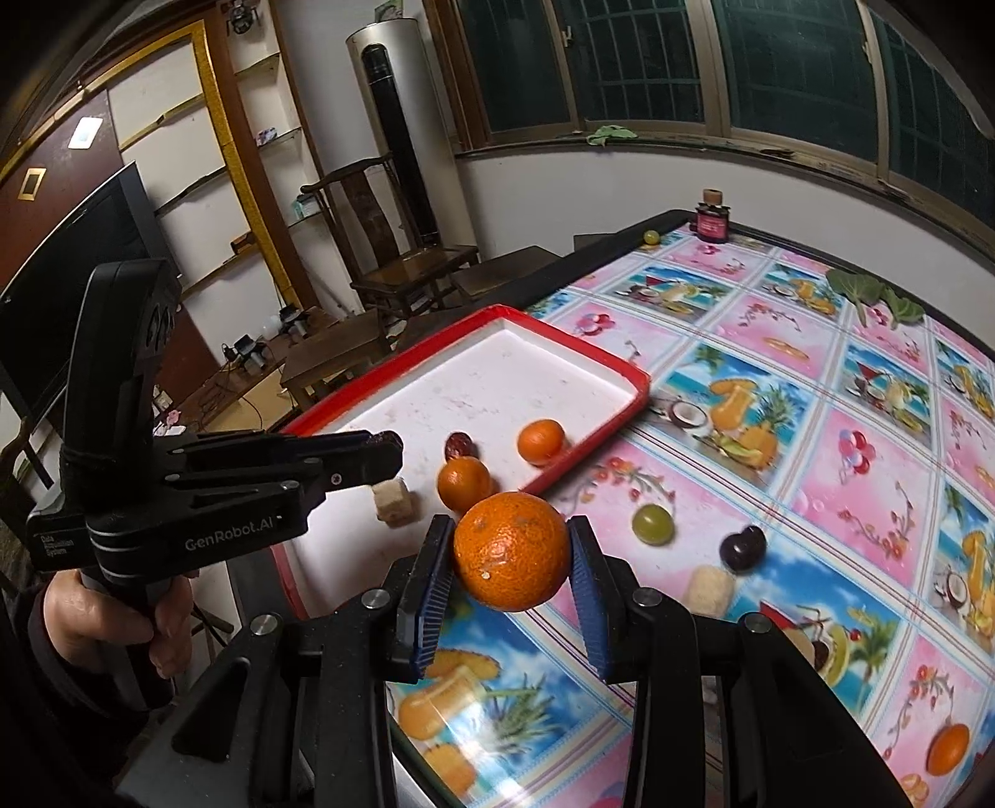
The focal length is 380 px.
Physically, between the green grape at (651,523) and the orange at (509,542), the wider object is the orange.
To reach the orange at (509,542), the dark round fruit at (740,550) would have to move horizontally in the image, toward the left.
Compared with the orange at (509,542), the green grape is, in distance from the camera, farther.
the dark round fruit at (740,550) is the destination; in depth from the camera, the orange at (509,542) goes farther
